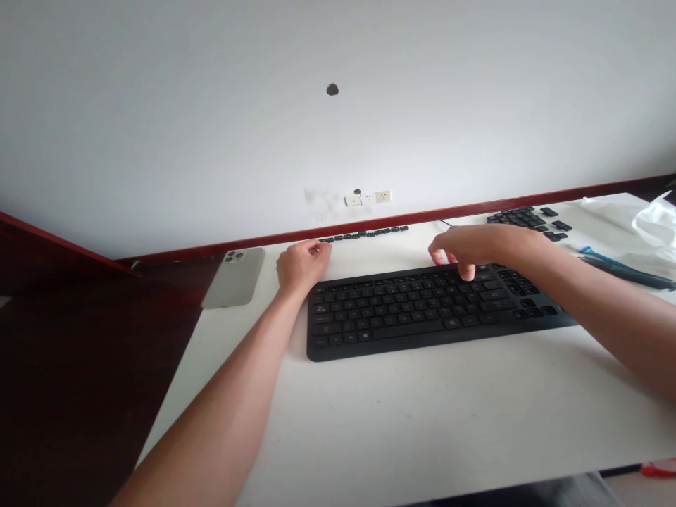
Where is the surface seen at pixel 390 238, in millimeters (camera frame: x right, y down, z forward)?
(109, -40, 434)

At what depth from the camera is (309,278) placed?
13.60 inches

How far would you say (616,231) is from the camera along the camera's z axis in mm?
329

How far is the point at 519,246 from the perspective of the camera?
0.190 meters

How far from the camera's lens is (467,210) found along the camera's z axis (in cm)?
136.7

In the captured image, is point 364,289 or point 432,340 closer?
point 432,340

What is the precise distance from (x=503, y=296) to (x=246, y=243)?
1661 mm

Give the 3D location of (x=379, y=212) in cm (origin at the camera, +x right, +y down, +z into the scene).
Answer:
(26.0, -33.4, 132.7)

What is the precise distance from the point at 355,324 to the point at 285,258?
176mm

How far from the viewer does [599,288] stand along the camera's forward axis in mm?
166

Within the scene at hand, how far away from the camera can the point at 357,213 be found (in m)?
1.314

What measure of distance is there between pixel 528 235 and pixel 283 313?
316 mm

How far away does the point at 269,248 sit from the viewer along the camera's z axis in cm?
49.2

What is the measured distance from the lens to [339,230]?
65.67 inches

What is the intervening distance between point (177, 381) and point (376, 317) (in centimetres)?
28.2

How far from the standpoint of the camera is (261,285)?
421 millimetres

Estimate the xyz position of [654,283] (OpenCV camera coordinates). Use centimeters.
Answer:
(45.1, 5.8, 24.6)

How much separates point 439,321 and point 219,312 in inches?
13.73

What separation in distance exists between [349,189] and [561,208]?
1011 mm
